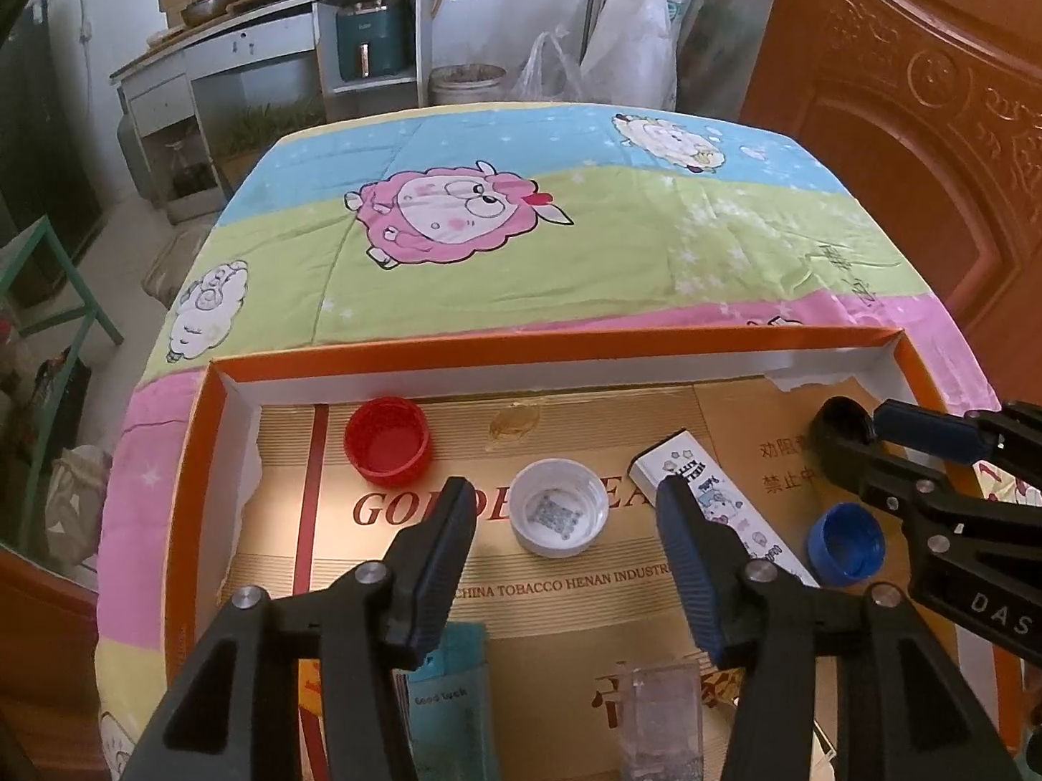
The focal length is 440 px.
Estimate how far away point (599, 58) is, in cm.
107.3
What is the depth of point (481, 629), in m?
0.101
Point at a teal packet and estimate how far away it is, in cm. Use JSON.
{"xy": [452, 711], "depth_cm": 8.7}
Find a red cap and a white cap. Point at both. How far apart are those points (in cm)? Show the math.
Red cap: at (388, 442), depth ≈ 14.4 cm
White cap: at (560, 508), depth ≈ 13.5 cm
Gap across the image ≈ 6.4 cm
Depth gap = 14.4 − 13.5 = 0.9 cm
Distance = √(gap across the image² + depth gap²) = √(6.4² + 0.9²) = 6.5 cm
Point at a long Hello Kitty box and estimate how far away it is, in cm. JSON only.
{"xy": [724, 503], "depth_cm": 13.2}
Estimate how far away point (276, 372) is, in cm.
13.2
